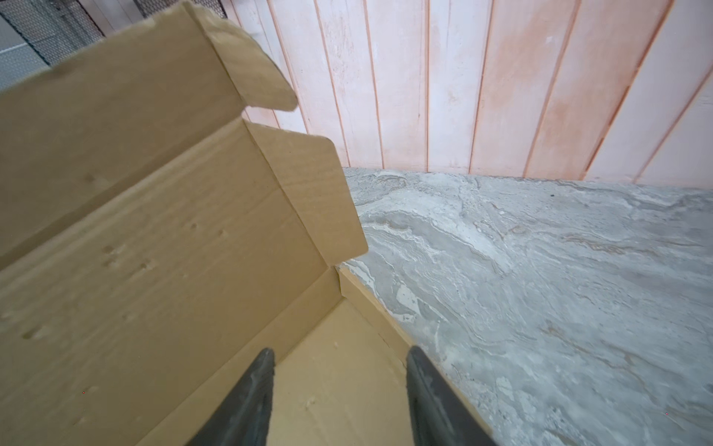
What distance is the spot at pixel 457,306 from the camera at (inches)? Approximately 10.7 inches.
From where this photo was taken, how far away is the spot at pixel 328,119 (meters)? Approximately 0.444 meters.
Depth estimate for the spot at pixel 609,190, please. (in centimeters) Approximately 31.4 centimeters.
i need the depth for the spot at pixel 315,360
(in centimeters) Approximately 26.4 centimeters.
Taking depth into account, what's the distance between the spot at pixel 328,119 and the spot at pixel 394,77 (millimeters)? Approximately 136 millimeters.
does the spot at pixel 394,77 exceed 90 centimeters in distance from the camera No.
